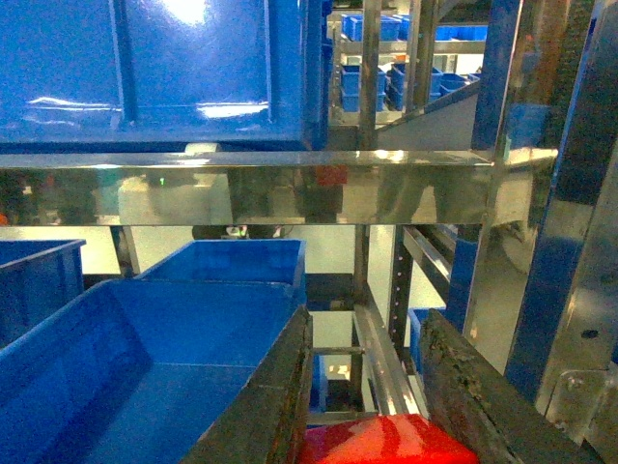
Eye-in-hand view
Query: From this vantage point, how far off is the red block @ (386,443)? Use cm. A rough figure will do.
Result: Looks like 7 cm.
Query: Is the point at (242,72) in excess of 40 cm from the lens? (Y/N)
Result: N
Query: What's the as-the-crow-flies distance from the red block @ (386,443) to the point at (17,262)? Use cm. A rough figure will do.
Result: approx 103 cm
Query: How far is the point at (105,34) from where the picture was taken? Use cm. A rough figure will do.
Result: 26 cm.
